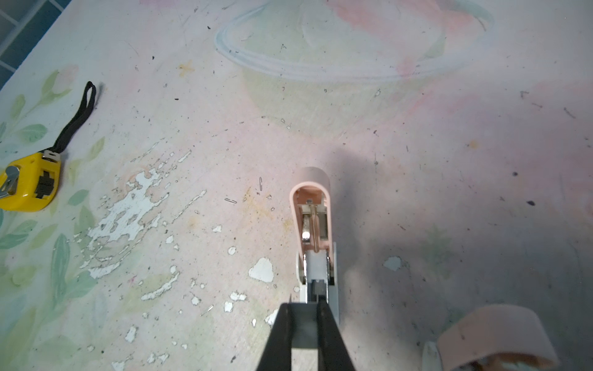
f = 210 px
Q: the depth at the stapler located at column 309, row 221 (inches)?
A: It's 5.0 inches away.
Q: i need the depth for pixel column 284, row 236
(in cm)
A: Close to 17.2 centimetres.
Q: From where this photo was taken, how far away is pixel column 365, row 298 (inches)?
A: 5.9 inches from the camera.
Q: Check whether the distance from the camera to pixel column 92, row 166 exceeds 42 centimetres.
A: Nope.
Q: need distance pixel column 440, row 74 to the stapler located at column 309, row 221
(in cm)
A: The distance is about 16.8 centimetres.
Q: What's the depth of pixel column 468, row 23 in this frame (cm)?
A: About 18.6 centimetres.
